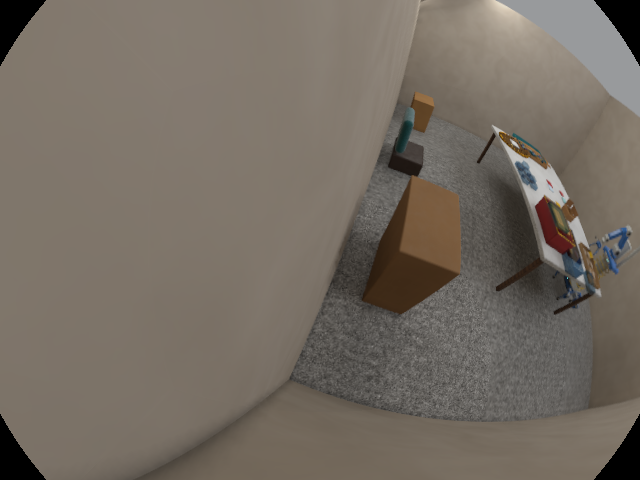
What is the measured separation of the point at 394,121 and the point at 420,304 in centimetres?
312.3

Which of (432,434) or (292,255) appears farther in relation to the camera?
(432,434)

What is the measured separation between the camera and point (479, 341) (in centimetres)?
143.9

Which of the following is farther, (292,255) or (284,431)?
(284,431)

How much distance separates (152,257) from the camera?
0.072 meters

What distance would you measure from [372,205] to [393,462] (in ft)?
6.897

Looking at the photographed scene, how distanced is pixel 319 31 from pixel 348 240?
6.026 ft

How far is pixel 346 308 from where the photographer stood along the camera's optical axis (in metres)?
1.601

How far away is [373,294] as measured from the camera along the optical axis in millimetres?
1450

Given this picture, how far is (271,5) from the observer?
0.208 ft

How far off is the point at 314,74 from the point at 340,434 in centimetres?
70.3

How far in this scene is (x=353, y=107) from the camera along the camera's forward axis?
12.62 inches

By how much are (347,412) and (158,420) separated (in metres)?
0.981

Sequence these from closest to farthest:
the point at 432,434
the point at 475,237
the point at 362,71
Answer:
the point at 362,71, the point at 432,434, the point at 475,237

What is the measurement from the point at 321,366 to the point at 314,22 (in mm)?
1632

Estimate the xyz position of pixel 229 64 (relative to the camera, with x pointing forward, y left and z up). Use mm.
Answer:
(68, 39, 77)

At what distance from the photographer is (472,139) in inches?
134.02

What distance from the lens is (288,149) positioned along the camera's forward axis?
0.164 meters

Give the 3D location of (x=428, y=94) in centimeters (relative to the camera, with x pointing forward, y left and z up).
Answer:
(338.7, -220.1, 295.2)

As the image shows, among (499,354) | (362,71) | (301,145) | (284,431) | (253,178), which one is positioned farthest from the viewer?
(499,354)

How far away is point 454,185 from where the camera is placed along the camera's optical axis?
8.148 ft

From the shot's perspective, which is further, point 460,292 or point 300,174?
point 460,292

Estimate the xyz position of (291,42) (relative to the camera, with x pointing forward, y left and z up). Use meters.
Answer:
(0.097, 0.018, 0.123)
